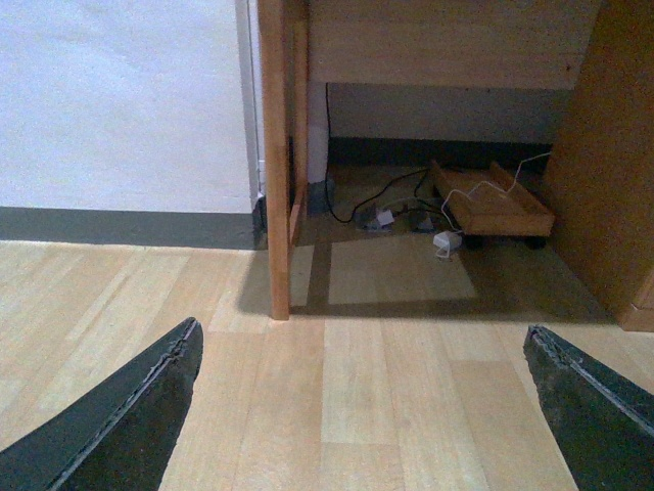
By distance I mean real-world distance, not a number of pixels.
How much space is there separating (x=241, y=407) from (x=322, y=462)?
16.7 centimetres

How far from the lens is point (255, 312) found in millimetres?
894

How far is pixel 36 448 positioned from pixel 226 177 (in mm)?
1043

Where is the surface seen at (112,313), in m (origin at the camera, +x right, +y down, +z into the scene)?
(-0.461, 0.134, 0.875)

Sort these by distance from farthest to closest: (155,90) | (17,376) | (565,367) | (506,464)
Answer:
(155,90) → (17,376) → (506,464) → (565,367)

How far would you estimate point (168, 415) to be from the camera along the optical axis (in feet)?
0.27

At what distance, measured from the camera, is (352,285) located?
98.1 centimetres

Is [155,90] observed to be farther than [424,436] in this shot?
Yes

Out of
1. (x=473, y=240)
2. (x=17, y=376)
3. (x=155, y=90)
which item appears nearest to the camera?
(x=17, y=376)

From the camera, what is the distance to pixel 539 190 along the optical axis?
1239mm

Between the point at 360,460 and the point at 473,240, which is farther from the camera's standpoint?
the point at 473,240

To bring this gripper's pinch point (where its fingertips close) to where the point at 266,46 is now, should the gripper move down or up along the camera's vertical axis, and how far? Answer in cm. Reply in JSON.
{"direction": "up", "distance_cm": 33.0}

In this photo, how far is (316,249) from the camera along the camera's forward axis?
1118 millimetres

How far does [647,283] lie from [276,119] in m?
0.79

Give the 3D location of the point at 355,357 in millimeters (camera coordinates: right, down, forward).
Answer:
(55, 204, 785)

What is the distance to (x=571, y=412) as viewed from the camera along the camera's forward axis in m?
0.08

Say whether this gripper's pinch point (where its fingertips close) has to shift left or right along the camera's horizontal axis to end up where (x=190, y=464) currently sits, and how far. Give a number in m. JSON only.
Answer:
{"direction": "left", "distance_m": 0.208}

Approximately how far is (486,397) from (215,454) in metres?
0.46

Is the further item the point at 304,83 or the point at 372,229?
the point at 372,229

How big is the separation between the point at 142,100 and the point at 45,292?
0.50 m

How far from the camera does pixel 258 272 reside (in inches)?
40.29

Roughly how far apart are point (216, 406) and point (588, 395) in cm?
68.6

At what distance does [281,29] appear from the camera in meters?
0.61

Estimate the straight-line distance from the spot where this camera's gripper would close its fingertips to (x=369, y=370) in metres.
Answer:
0.69

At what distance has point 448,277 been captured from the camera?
40.26 inches

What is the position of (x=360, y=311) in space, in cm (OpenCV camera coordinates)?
(7.4, 13.3, 90.4)

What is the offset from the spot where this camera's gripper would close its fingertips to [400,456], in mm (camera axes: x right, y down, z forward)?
(101, 286, 505)
